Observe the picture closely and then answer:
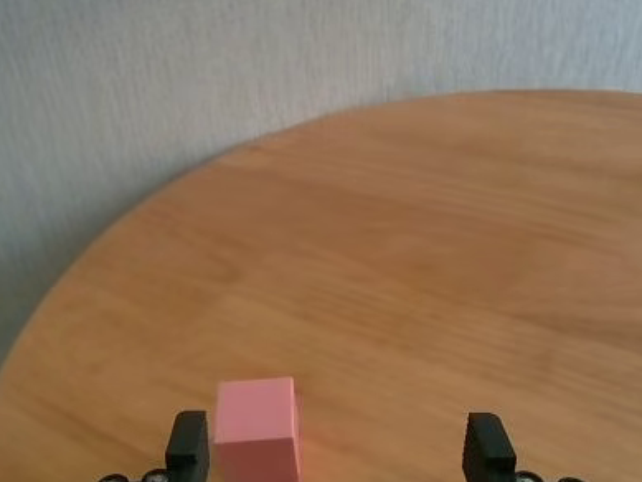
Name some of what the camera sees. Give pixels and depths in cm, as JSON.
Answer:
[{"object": "pink block", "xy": [258, 430], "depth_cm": 23.7}]

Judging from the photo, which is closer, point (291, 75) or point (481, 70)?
point (291, 75)

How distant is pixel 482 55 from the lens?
60.8 centimetres

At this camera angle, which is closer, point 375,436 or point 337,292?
point 375,436

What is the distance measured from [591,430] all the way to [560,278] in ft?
0.335

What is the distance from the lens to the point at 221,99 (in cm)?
48.6

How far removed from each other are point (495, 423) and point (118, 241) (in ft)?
0.994

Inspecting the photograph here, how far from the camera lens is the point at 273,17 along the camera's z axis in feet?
1.567

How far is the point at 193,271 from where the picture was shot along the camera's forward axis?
0.374 m

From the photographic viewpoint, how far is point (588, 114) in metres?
0.507

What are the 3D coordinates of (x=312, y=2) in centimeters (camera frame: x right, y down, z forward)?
(-0.6, -17.8, 49.0)

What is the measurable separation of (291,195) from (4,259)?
21.0 centimetres

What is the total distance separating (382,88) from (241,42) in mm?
142

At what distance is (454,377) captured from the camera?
295 millimetres

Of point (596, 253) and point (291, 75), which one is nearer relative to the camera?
point (596, 253)

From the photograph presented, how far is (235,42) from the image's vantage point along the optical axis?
0.470m

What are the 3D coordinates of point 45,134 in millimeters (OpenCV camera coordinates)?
(-184, -71, 427)

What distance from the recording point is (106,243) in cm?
40.5
